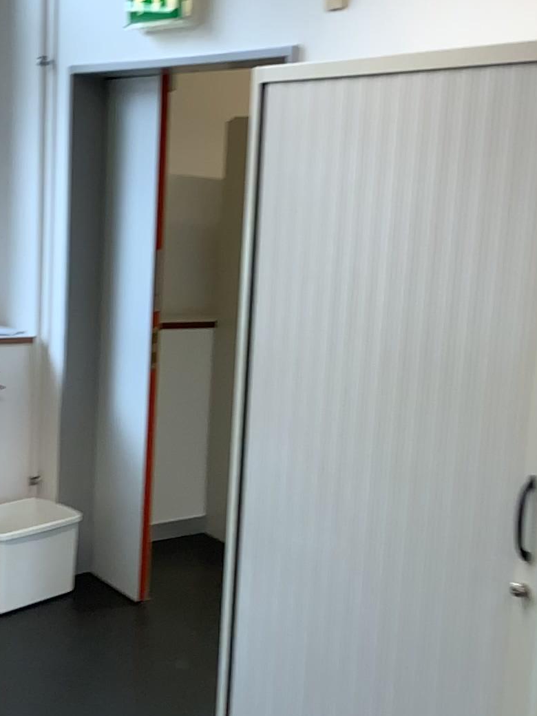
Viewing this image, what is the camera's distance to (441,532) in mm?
2079

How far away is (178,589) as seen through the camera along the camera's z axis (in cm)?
442

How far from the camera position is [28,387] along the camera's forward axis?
4.48 meters

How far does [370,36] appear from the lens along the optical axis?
287 centimetres

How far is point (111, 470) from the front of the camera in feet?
14.0

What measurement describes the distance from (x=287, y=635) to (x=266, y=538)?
0.75 ft

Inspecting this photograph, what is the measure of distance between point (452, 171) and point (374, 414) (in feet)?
1.71

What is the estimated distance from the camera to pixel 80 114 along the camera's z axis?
167 inches

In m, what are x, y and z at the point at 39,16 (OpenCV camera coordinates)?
(-0.90, -1.35, 4.35)

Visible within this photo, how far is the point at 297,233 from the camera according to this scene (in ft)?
7.99

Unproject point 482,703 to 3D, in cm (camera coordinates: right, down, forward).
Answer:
(39, 63, 200)

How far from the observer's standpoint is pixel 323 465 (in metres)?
2.39

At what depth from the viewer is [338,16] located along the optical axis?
9.75 ft

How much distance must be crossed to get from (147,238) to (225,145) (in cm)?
85

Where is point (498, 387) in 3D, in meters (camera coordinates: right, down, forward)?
(0.41, 0.05, 1.95)

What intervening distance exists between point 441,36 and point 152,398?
8.16ft
